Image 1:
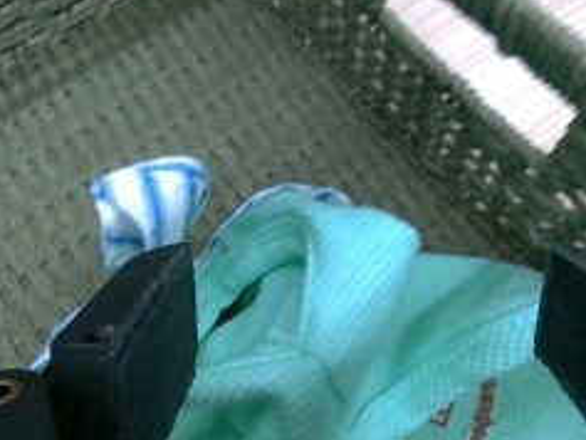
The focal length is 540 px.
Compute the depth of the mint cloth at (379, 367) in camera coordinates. around 17.0 centimetres
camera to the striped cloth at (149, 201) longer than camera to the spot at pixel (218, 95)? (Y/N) N
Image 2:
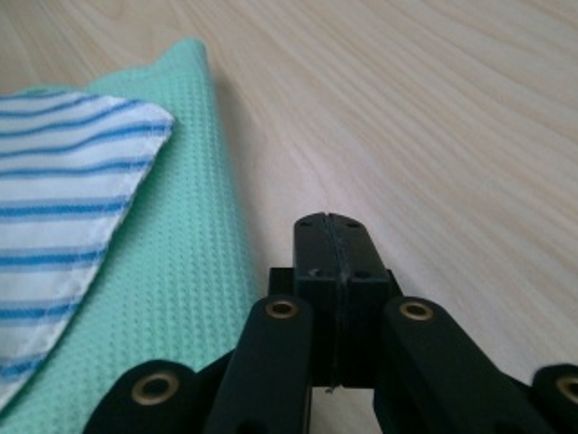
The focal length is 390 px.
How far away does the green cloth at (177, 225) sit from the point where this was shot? around 11.3 centimetres
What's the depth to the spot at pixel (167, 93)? around 13.7 centimetres
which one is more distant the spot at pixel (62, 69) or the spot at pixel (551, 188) the spot at pixel (62, 69)
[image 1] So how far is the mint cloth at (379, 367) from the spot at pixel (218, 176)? around 12.7 centimetres
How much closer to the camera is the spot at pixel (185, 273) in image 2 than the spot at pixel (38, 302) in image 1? 13.6 centimetres
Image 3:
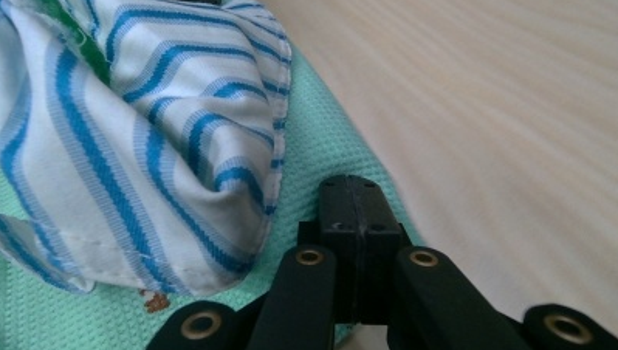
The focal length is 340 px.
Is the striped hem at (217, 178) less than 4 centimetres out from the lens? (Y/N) N
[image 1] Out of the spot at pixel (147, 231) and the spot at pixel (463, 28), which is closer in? the spot at pixel (147, 231)
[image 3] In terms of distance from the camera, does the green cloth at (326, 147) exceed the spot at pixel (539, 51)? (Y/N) N
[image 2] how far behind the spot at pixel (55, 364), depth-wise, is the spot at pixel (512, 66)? around 7.5 centimetres
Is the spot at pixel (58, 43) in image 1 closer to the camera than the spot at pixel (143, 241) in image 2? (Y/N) N
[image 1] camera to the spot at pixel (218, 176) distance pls around 25.8 centimetres
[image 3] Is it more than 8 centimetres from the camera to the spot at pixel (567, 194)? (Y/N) Y
